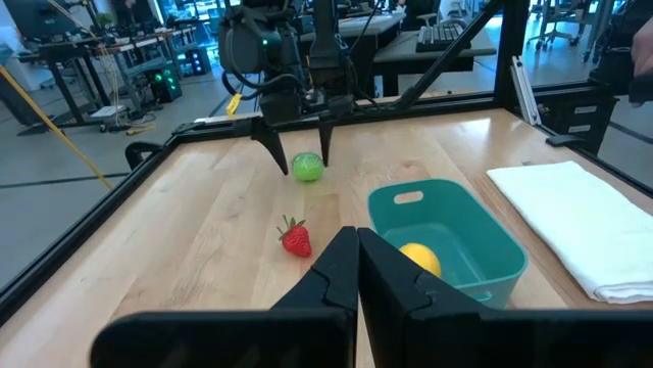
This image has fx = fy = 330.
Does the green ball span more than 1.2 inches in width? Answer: yes
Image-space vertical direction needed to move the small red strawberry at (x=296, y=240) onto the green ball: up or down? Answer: up
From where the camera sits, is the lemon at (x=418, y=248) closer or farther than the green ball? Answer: closer
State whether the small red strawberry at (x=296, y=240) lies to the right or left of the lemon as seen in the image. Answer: left
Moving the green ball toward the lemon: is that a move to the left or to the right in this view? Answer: right
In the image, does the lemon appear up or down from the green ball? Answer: down
